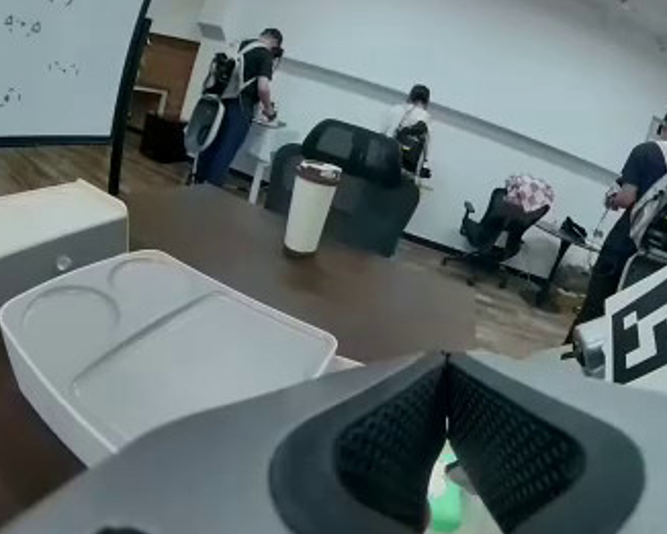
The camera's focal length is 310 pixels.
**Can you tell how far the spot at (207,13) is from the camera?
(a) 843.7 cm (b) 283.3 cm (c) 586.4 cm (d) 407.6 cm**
b

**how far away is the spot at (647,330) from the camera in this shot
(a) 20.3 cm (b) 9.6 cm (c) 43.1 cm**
b

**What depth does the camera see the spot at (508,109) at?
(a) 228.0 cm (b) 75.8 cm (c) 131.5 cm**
a

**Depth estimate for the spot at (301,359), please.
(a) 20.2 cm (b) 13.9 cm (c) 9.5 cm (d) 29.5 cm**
d

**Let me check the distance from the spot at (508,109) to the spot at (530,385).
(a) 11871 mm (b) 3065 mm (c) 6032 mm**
b

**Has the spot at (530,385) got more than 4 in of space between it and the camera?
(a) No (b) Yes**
a

